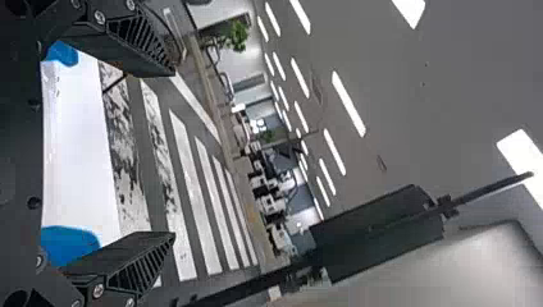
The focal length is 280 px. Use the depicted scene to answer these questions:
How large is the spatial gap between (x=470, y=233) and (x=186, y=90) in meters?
5.019

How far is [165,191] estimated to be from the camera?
2.749 meters

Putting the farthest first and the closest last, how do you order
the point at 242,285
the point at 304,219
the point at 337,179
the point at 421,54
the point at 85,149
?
the point at 304,219
the point at 337,179
the point at 421,54
the point at 242,285
the point at 85,149

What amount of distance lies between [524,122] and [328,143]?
5618mm

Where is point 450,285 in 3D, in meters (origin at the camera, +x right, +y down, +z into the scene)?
(1.270, 0.976, 2.006)

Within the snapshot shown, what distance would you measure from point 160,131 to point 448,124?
2.982 meters

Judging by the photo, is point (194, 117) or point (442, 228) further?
point (194, 117)

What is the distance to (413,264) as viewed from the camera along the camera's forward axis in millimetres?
2086

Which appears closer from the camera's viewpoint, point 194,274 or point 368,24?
point 194,274

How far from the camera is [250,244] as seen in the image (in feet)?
19.996

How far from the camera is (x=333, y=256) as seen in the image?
148.2 centimetres

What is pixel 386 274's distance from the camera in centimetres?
207.9

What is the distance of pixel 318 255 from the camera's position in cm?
147.1

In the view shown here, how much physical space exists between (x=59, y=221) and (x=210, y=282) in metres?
2.920

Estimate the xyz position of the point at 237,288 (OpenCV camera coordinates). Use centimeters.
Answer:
(-20.3, 72.5, 147.0)

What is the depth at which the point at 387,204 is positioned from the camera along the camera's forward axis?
5.311 feet

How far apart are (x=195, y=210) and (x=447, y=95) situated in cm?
291.1

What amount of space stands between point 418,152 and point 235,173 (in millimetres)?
4784

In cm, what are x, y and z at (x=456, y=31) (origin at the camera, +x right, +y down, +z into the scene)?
(132.2, -88.7, 201.6)

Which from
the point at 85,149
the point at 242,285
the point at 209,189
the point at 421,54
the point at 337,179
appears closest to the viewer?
the point at 85,149

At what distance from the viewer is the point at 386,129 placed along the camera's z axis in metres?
3.843

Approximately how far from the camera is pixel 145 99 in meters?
3.114
